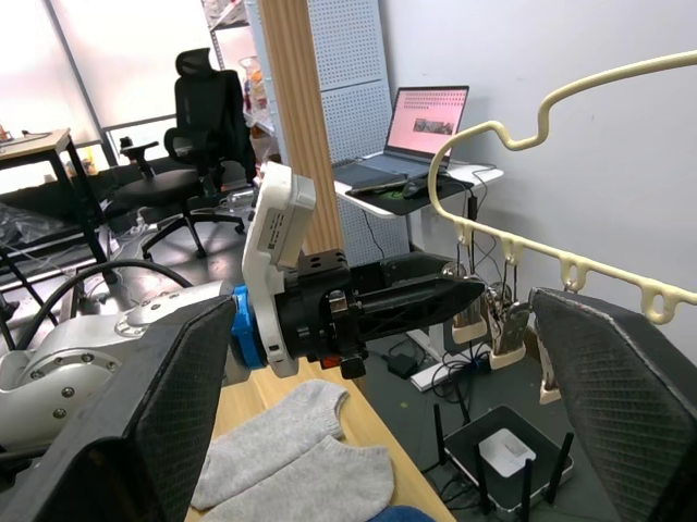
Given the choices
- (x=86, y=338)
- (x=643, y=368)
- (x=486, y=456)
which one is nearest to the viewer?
(x=643, y=368)

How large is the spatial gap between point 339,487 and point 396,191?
2.938 feet

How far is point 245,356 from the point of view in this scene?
246mm

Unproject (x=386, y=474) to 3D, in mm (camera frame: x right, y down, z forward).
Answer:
(34, 198, 384)

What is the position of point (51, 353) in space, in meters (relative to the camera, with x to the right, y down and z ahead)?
(-0.157, 0.051, 0.222)

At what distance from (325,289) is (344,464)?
0.789 feet

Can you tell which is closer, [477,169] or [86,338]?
[86,338]

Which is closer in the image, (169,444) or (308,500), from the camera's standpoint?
(169,444)

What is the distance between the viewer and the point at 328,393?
476mm

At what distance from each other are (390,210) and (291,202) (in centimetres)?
90.1

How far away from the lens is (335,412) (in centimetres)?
45.5

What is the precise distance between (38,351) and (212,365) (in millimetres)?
207

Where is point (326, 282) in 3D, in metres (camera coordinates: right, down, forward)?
(-0.013, 0.014, 0.236)

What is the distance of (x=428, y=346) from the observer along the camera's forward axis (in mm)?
1439

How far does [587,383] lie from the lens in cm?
8.3

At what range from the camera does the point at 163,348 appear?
7.4 cm

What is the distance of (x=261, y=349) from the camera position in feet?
0.806

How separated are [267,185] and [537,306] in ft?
0.454

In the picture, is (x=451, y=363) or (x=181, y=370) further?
(x=451, y=363)

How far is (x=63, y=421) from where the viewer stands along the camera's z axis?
0.729ft

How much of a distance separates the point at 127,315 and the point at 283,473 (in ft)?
0.776

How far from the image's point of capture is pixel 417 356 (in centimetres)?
145.3

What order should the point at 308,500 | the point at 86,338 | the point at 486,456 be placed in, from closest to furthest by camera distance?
the point at 86,338 < the point at 308,500 < the point at 486,456
